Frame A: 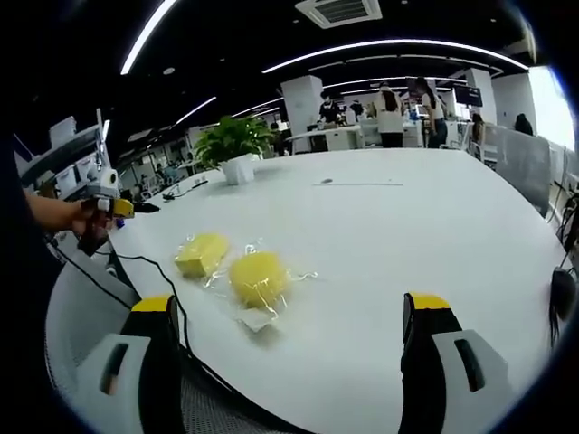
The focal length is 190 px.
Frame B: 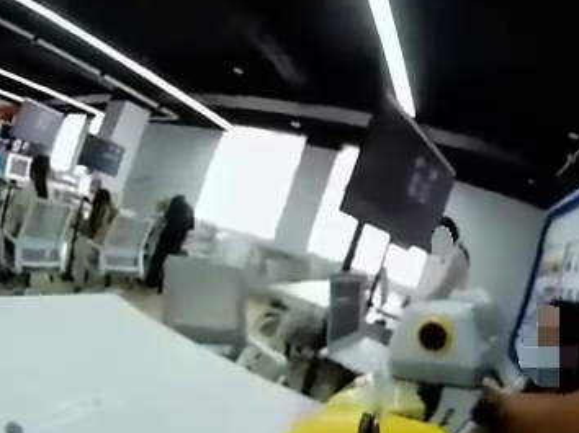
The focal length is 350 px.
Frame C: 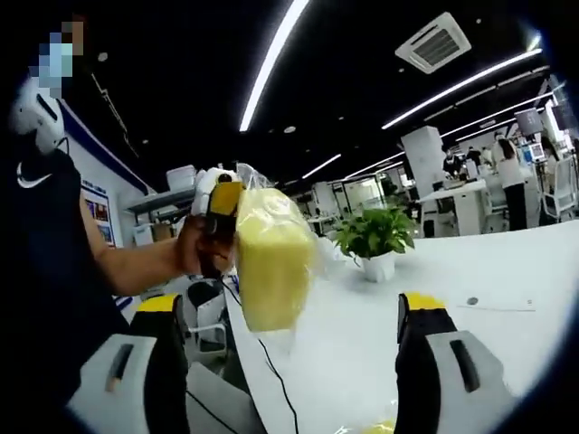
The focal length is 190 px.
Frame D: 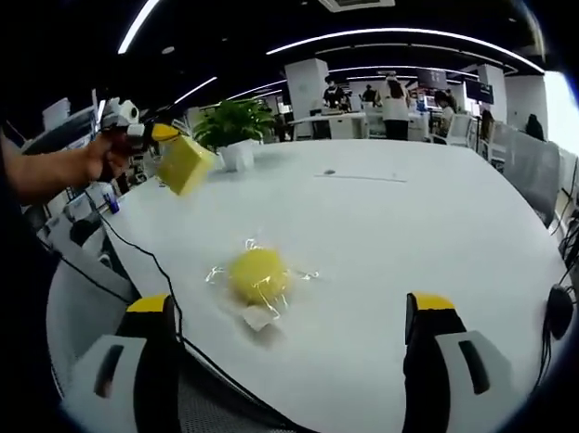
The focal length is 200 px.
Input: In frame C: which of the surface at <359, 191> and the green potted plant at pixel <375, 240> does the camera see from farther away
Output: The surface at <359, 191> sits farther back.
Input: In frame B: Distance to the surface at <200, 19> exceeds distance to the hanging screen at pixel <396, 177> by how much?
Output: Roughly 2108 millimeters farther from the camera.
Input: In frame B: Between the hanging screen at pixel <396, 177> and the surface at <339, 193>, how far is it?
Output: Around 4165 millimeters, point to point.
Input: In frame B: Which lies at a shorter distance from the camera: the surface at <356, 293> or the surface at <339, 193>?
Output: Closer: the surface at <356, 293>
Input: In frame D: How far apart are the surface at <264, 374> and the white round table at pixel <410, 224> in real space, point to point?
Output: My estimate is 340 millimeters.
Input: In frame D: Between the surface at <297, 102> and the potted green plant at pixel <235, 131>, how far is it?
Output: That's roughly 5292 millimeters.
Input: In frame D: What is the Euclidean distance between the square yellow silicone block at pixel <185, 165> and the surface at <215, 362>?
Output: My estimate is 288 millimeters.
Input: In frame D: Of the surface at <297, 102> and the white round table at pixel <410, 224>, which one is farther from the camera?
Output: The surface at <297, 102>, it's more distant.
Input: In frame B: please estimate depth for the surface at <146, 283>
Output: Maybe 3730 millimeters.
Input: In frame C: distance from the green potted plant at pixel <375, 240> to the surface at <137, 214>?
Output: It comes to 3186 millimeters.
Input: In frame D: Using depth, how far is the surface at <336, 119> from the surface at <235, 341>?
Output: About 3281 millimeters apart.
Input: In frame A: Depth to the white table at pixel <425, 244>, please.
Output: Close to 253 millimeters.
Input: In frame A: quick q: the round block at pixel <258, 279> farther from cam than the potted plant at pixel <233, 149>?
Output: no
